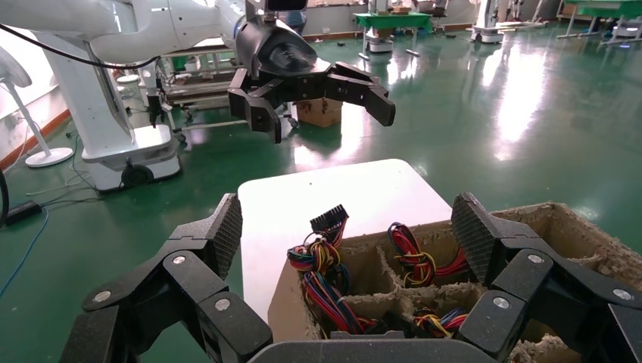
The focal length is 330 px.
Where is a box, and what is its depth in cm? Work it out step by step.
Pixel: (317, 111)
Opposite edges: (297, 112), (341, 112)
Size in the image = 341 − 297 = 44 px
Physical size ≈ 42.1 cm
Distance from the camera = focal length × physical size ÷ size in the image = 330 × 42.1 ÷ 44 = 315.8 cm
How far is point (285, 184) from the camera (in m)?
1.053
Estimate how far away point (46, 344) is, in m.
1.378
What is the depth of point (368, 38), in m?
5.762
